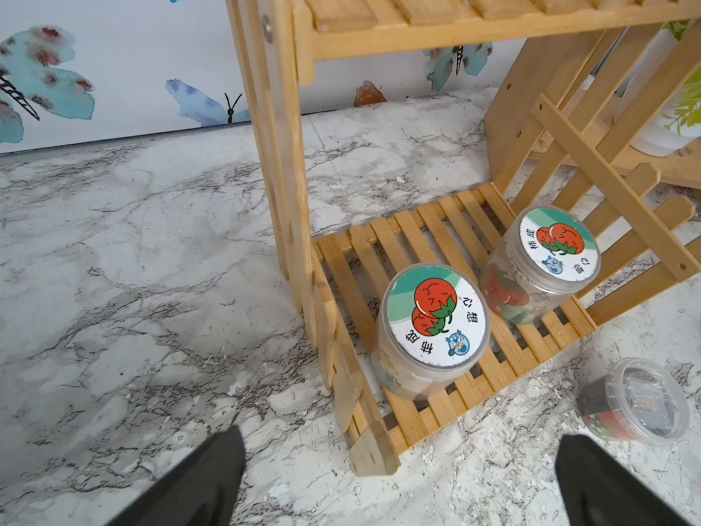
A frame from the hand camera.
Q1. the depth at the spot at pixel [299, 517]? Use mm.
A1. 273

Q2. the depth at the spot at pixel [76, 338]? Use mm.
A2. 330

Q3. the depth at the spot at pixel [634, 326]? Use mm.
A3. 366

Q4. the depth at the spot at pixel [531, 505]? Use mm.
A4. 280

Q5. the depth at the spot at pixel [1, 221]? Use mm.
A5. 380

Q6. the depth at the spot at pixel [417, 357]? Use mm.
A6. 225

